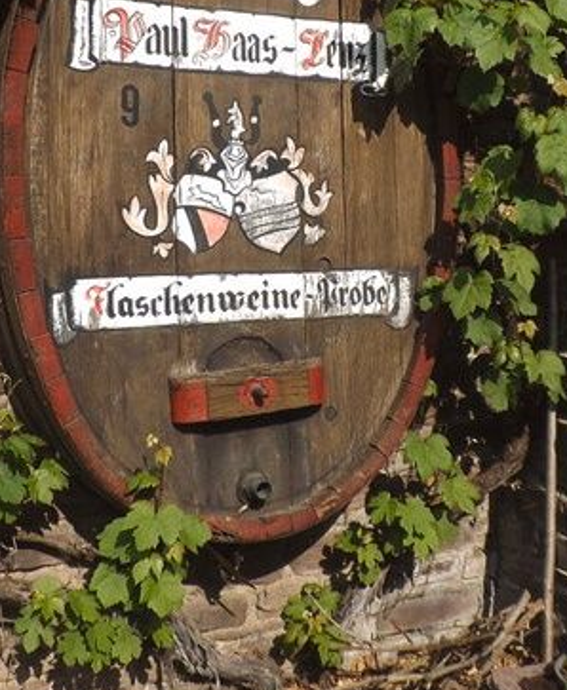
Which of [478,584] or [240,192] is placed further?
[478,584]

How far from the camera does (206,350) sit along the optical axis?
10.9 ft

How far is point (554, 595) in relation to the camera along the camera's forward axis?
3.79 metres

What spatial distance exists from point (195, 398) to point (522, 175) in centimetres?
133

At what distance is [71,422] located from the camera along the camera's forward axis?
120 inches

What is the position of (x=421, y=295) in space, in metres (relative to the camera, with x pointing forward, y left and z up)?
(3.63, -0.47, 0.17)

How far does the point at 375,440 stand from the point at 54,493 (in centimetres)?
106

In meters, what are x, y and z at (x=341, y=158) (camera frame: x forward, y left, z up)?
(3.48, -0.19, 0.61)

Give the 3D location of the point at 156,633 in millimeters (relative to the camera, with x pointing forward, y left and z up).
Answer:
(3279, 369, -841)

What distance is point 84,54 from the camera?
3.03m

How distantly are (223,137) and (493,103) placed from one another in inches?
35.8

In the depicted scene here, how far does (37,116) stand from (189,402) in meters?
0.95

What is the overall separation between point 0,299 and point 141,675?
1.27 meters

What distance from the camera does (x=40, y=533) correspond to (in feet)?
10.7

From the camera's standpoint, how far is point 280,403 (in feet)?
11.1

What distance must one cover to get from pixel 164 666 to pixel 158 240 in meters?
1.32

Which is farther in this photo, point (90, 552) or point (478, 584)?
point (478, 584)

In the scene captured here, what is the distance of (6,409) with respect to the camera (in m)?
3.15

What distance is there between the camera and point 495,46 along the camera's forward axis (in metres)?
3.30

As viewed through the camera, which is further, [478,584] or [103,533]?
[478,584]

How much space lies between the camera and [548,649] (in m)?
3.75
